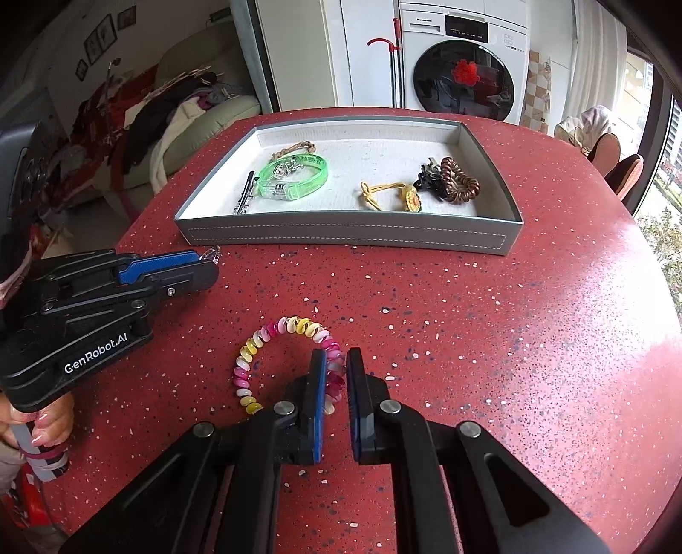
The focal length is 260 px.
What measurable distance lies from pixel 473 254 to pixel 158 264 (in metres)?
0.227

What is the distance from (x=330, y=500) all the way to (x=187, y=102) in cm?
131.1

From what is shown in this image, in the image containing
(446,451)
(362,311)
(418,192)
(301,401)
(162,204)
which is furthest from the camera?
(162,204)

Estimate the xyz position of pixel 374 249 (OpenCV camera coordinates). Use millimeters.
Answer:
(31, -31, 196)

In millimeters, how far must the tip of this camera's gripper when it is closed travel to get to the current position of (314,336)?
18

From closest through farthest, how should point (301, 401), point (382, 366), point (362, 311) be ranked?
point (301, 401) < point (382, 366) < point (362, 311)

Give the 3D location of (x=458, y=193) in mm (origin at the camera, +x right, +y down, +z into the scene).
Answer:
(111, -87, 203)

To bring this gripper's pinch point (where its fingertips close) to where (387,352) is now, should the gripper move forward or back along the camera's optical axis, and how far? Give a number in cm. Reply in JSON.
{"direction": "forward", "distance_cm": 2.1}

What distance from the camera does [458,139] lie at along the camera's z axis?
27.5 centimetres

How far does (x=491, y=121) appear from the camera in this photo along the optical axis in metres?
0.350

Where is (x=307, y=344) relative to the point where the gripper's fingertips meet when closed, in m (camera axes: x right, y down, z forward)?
(-0.017, -0.004, 0.030)

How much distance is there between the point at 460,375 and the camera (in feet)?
0.442

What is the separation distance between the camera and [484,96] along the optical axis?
846mm

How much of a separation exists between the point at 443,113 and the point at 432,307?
0.422 m

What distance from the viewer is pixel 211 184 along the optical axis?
0.806 feet

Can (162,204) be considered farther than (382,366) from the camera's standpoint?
Yes

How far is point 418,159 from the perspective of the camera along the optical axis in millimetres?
263

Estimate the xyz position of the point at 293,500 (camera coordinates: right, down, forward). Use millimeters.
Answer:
(-21, 112, 106)

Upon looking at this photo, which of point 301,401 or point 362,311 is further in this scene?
point 362,311

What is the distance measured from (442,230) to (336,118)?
232 mm

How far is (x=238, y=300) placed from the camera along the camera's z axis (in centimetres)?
18.5

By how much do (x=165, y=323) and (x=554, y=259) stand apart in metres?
0.337

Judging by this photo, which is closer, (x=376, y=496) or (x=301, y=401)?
(x=301, y=401)

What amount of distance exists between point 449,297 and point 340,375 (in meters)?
0.096

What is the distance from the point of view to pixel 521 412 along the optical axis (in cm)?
11.4

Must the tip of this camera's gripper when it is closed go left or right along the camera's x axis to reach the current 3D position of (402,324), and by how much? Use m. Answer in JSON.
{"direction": "right", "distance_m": 0.042}

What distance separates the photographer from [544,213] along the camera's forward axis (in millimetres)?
201
